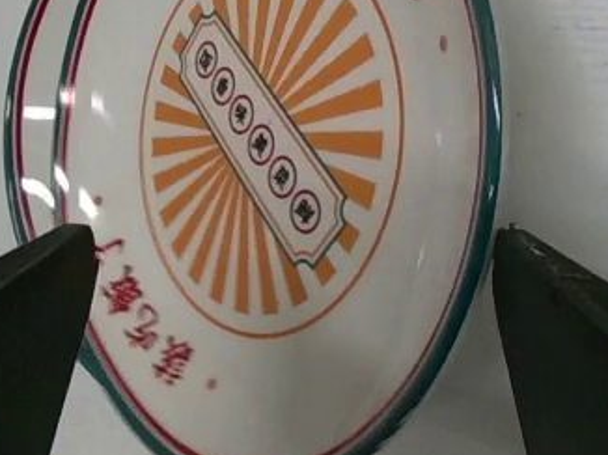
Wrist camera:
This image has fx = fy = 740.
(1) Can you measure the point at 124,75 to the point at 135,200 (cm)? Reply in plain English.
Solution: 4.6 cm or so.
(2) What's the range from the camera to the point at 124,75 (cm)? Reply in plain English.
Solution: About 26.4 cm.
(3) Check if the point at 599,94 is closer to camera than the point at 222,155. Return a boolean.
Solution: True
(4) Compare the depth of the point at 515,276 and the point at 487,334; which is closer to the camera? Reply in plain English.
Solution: The point at 515,276 is nearer the lens.
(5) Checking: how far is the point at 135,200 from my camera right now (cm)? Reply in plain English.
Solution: I'd estimate 26.8 cm.
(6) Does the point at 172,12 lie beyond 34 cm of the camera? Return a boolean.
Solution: False
